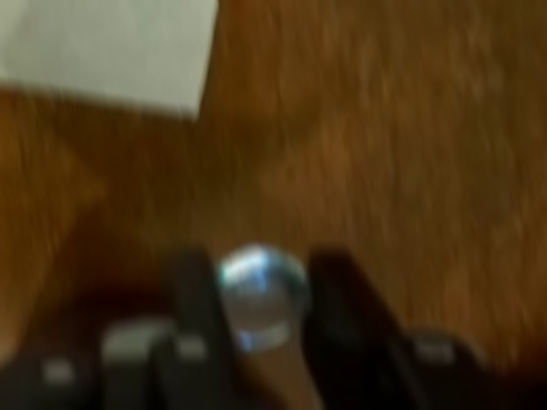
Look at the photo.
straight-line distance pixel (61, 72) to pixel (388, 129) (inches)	4
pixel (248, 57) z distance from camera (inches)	12
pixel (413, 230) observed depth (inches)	12
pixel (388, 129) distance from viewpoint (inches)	12
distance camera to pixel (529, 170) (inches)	13
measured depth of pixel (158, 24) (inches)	11
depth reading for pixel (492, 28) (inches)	12
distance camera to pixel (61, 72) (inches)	11
